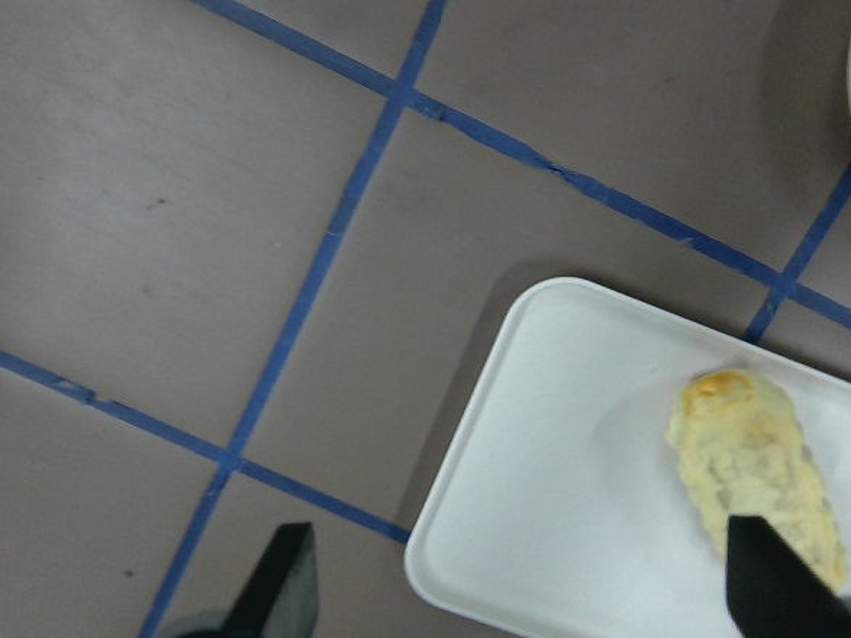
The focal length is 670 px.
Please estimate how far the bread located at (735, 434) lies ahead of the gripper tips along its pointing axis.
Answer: about 18.9 centimeters
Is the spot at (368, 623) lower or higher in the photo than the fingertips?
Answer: lower
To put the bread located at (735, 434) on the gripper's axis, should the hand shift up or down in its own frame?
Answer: down
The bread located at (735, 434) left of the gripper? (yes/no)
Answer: no
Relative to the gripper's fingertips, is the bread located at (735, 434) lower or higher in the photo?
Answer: higher
